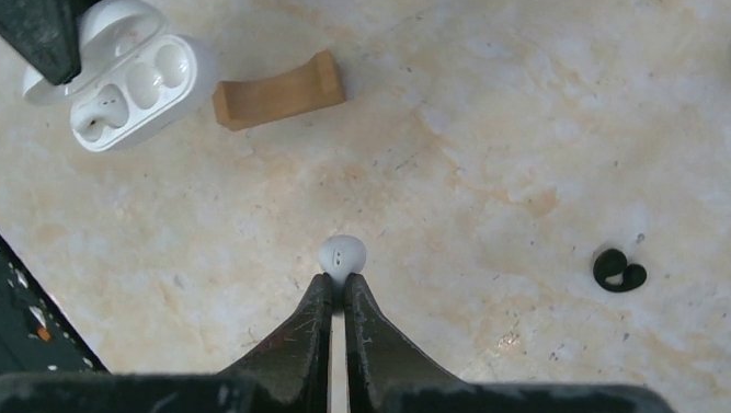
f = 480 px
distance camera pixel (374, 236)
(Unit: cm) Around 29 cm
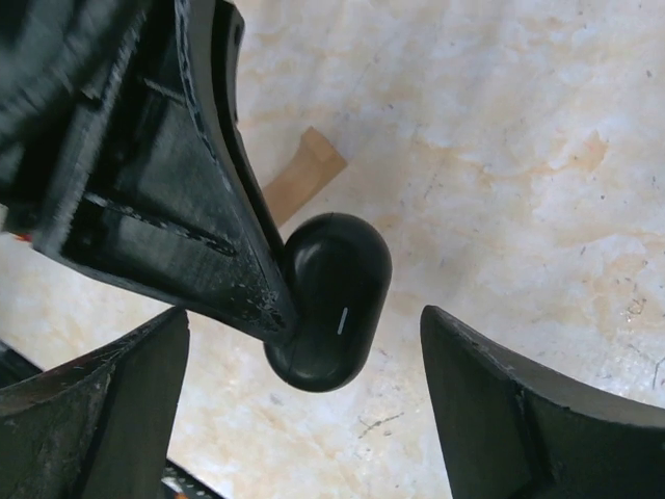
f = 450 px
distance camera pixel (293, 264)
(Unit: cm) Around 16 cm
